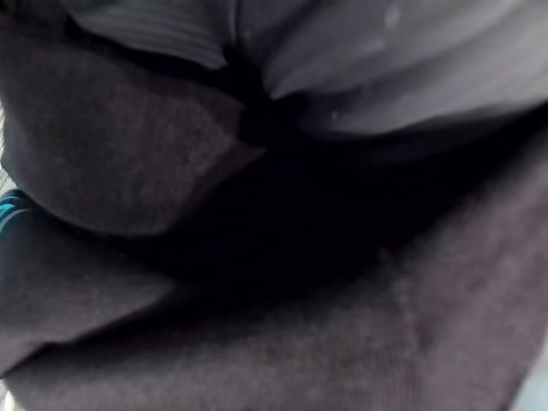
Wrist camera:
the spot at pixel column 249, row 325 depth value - 5.6 cm
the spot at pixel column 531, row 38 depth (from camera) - 6.5 cm
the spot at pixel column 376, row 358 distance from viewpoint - 5.7 cm
